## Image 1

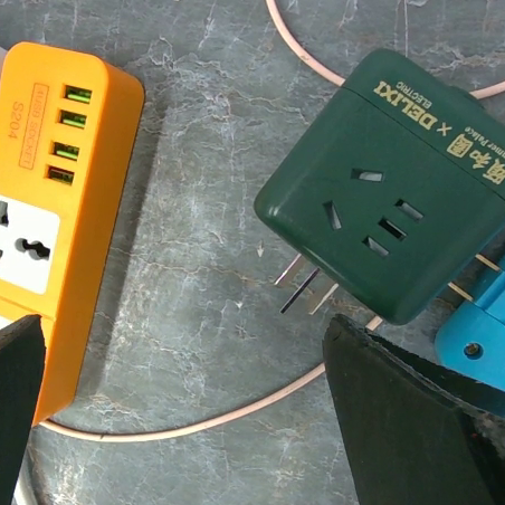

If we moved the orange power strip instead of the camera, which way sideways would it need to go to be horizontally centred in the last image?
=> right
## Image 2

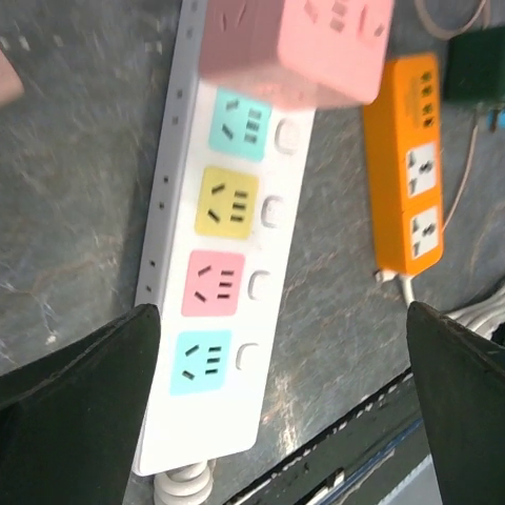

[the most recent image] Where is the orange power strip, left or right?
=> right
